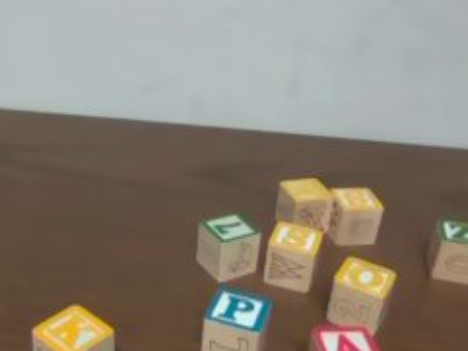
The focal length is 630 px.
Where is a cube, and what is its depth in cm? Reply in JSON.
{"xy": [235, 320], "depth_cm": 32.5}
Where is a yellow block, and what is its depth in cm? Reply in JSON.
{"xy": [369, 278], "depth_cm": 36.1}
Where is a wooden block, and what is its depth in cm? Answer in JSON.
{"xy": [72, 338], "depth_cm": 30.8}
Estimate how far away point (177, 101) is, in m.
0.61
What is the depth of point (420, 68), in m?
0.57
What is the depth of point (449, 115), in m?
0.59
